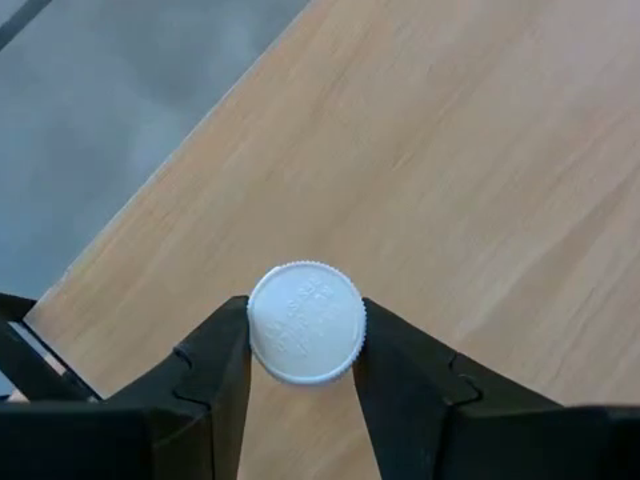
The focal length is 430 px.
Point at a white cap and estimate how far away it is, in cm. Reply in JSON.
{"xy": [306, 304], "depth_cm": 9.4}
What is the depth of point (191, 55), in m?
1.204
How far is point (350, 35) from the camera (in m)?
0.186
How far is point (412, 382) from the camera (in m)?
0.071
